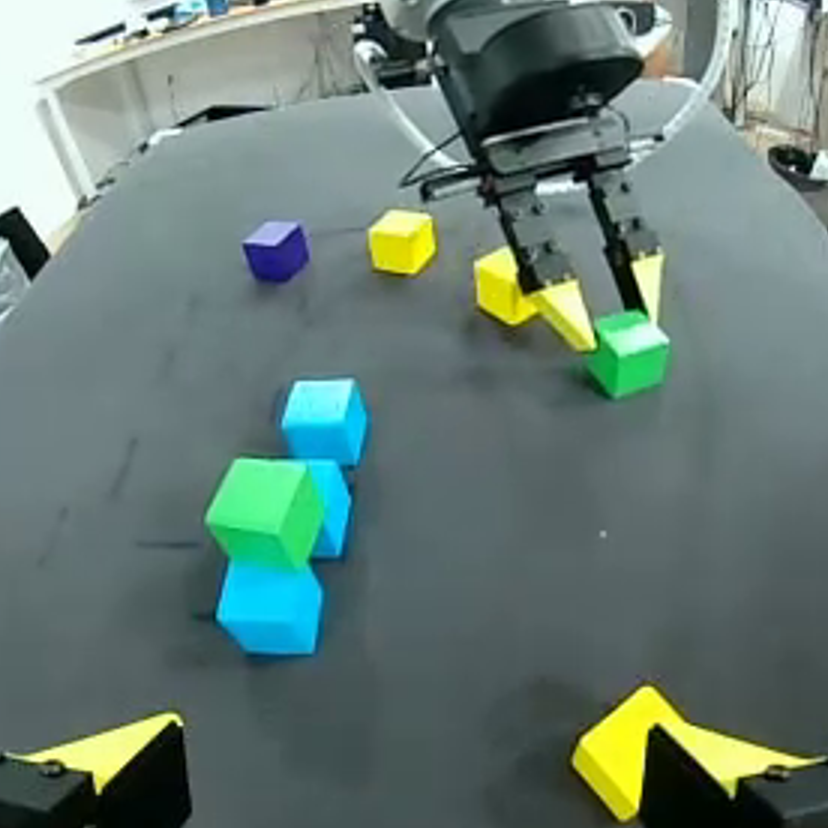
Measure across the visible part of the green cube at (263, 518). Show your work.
True size ≈ 3.6 cm
Endpoints: (257, 561), (272, 461)
Apparent size = √((272 − 257)² + (561 − 461)²) = 101 px
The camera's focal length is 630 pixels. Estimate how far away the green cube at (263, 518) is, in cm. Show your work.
Distance = focal length × true size / apparent size = 630 × 3.6 / 101 = 22.5 cm
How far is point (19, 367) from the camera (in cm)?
40.7
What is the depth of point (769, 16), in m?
1.569
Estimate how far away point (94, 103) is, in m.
2.459
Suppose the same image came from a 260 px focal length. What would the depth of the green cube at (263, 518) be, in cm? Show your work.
Distance = focal length × true size / apparent size = 260 × 3.6 / 101 = 9.3 cm
